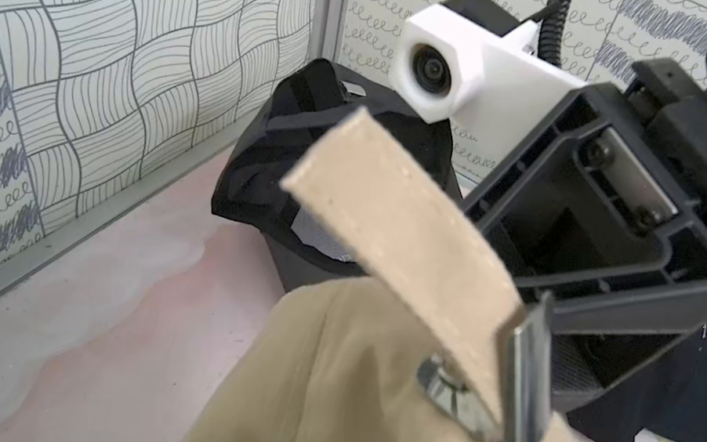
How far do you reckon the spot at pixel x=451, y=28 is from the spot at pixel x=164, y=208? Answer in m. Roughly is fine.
~0.41 metres.
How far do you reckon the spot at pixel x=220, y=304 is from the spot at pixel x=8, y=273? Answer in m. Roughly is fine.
~0.17 metres.
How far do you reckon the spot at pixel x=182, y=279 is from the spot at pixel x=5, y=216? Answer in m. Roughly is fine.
~0.14 metres.
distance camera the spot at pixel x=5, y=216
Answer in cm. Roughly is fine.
~46 centimetres.
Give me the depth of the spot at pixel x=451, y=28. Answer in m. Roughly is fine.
~0.18 metres.
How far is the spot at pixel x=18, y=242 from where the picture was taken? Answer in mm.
~481 millimetres.
